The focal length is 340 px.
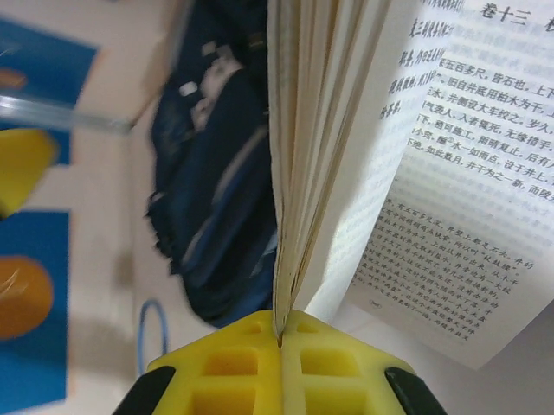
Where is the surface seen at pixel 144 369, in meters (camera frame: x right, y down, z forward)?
(-0.278, 0.350, 0.720)

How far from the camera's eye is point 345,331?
312mm

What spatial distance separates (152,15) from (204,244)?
44.3cm

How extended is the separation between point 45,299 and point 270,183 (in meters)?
0.694

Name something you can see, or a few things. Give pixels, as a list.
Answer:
- book [450,173]

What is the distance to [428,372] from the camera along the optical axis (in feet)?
0.825

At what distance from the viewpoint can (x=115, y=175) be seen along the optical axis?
2.912ft

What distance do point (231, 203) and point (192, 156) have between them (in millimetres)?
135

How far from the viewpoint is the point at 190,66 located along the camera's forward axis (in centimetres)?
45.7

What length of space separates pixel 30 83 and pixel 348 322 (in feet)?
2.665

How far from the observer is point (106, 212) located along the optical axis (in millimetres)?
851

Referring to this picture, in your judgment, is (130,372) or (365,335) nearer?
(365,335)

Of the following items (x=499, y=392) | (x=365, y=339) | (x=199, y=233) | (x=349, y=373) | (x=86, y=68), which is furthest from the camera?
(x=86, y=68)

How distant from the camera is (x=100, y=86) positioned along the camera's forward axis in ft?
2.490

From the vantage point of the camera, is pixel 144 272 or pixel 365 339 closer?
pixel 365 339

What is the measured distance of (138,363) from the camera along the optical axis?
2.477ft

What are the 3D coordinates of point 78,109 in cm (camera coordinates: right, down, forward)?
(-48.7, -24.1, 83.7)

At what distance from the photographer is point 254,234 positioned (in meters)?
0.315
